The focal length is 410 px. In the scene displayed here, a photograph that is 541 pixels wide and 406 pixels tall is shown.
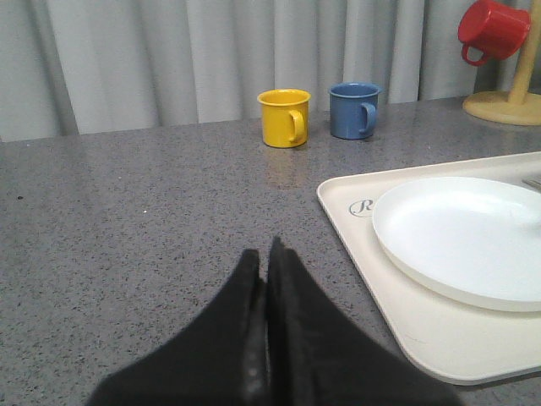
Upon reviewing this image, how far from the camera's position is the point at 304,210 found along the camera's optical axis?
1.464ft

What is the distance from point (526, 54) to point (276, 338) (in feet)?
2.365

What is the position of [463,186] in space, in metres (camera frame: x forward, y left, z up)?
(0.444, -0.205, -0.002)

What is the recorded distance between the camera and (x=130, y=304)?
33.2cm

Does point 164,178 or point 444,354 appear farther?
point 164,178

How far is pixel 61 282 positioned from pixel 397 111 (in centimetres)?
58.3

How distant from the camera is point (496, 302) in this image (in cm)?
29.9

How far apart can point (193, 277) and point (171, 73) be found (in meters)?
0.434

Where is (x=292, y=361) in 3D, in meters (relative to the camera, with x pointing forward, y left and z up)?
(0.072, -0.004, -0.031)

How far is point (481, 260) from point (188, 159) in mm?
386

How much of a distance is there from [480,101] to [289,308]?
73.7 cm

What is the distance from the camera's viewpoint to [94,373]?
27.7 centimetres

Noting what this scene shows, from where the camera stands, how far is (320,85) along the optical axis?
2.431 feet

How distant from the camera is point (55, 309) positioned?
1.089 feet

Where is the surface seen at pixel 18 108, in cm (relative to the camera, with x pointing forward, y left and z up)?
(65.7, 39.8, 11.9)

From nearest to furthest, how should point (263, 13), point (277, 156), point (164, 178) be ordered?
point (164, 178) < point (277, 156) < point (263, 13)

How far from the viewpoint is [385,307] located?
12.00 inches

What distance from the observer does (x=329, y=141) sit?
2.032 feet

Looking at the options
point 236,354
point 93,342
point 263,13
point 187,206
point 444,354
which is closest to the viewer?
point 236,354

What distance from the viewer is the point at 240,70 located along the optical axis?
698 millimetres

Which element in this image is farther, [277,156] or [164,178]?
[277,156]

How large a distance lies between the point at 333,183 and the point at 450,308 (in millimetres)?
201

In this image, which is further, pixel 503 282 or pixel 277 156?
pixel 277 156
